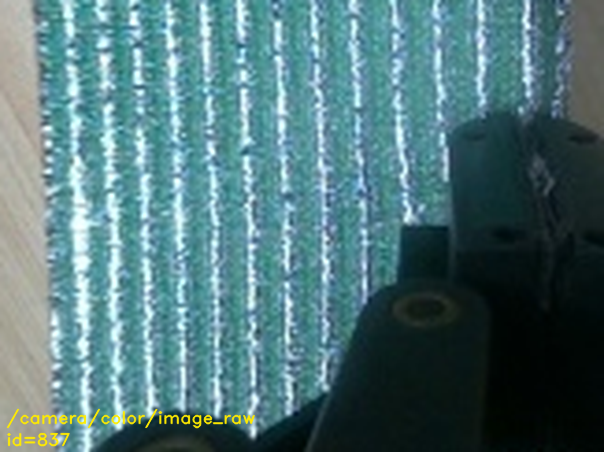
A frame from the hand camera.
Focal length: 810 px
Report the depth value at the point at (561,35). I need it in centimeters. 10.7
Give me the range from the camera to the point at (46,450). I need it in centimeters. 17.1
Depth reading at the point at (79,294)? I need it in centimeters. 14.8
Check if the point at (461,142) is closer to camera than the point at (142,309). yes
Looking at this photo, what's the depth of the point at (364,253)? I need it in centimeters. 12.7
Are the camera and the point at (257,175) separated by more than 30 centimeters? no
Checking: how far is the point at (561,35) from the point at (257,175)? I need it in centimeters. 5.1
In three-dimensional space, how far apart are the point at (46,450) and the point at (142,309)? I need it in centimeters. 4.5
